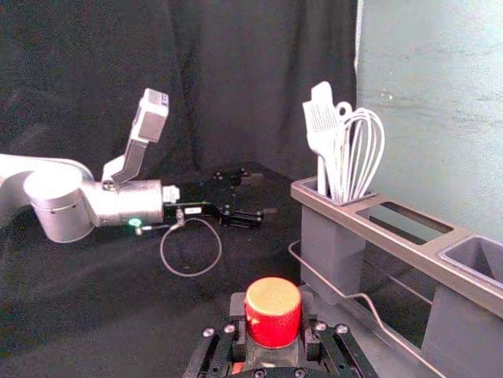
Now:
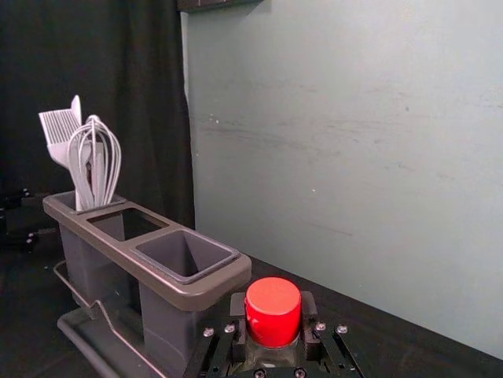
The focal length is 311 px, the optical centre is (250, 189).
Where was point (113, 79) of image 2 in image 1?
[286, 57]
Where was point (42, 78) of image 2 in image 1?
[228, 61]
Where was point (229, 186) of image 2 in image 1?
[397, 168]
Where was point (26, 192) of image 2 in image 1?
[244, 172]
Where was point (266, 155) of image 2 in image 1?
[453, 136]
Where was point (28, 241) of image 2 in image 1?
[258, 219]
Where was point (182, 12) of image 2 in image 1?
out of view
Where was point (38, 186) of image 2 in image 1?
[218, 160]
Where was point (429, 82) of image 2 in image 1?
out of view
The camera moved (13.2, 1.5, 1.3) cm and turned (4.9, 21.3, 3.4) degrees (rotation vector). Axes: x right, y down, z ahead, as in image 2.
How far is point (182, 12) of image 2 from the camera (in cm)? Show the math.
Match in image 1: out of view, so can't triangulate
Estimated depth ≈ 85.3 cm
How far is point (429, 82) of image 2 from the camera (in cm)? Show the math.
Match in image 1: out of view, so can't triangulate
Estimated depth ≈ 57.2 cm
